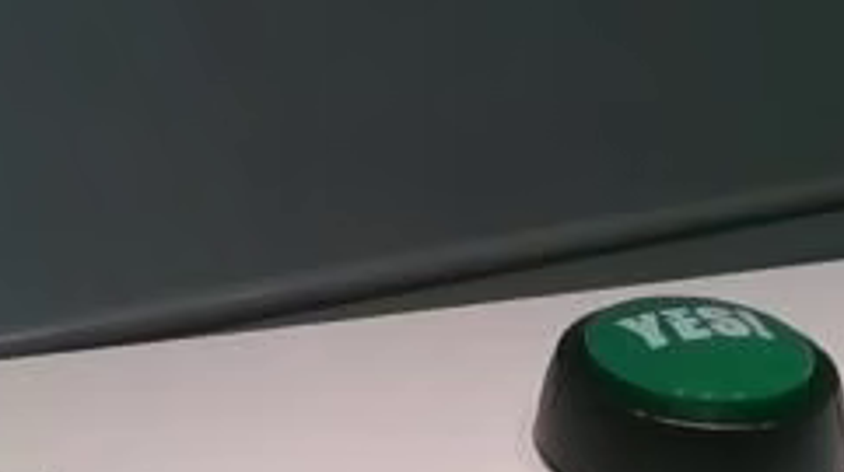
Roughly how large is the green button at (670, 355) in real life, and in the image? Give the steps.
Real size ≈ 6.1 cm
Opposite edges: (584, 345), (813, 374)
Size in pixels = √((813 − 584)² + (374 − 345)²) = 231 px
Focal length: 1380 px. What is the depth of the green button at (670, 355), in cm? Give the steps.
Depth = focal length × real size / size in pixels = 1380 × 6.1 / 231 = 36.4 cm
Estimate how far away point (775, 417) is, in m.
0.357
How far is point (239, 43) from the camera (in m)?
0.886
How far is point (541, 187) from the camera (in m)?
0.987
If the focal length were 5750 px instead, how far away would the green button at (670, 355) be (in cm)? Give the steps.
Depth = focal length × real size / size in pixels = 5750 × 6.1 / 231 = 151.8 cm
